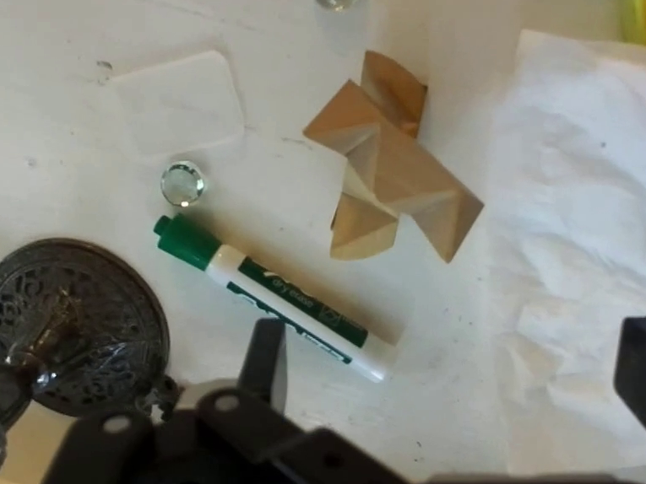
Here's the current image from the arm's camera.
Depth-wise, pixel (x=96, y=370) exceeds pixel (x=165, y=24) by 46 millimetres.
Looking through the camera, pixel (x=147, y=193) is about 278 millimetres away.
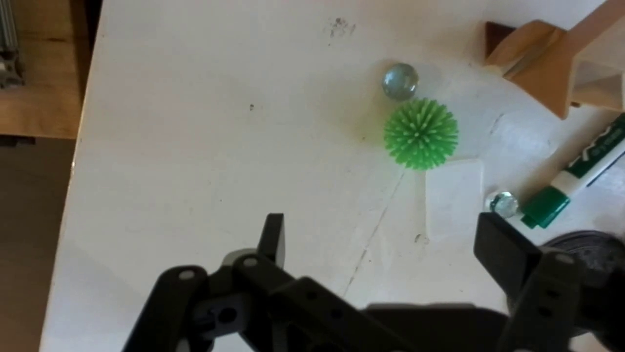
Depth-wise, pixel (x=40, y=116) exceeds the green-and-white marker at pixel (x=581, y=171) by 164 millimetres.
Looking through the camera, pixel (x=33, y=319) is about 1446 millimetres away.
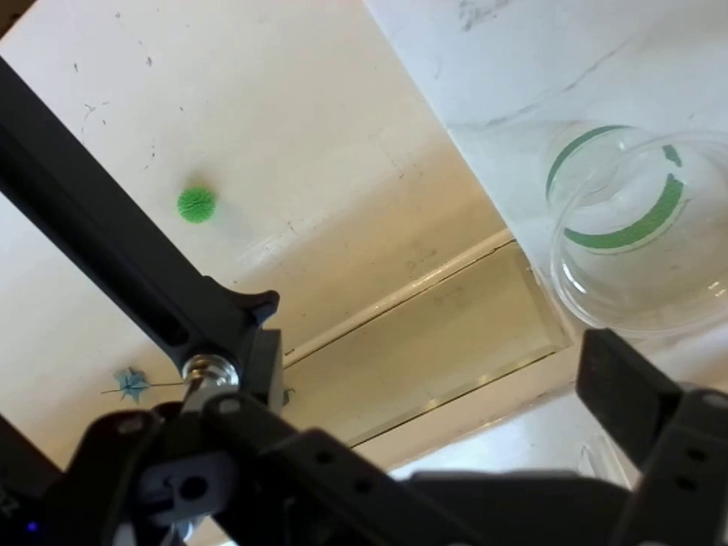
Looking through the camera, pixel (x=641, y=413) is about 133 millimetres away.
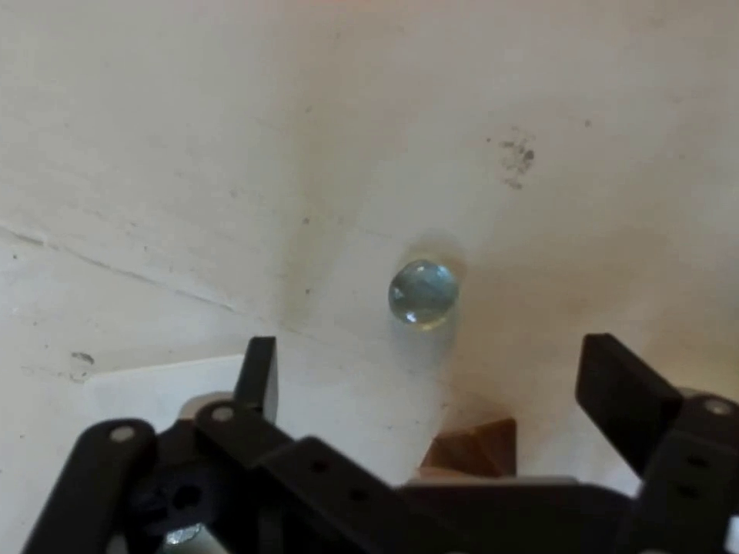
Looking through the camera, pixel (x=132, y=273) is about 158 millimetres away.
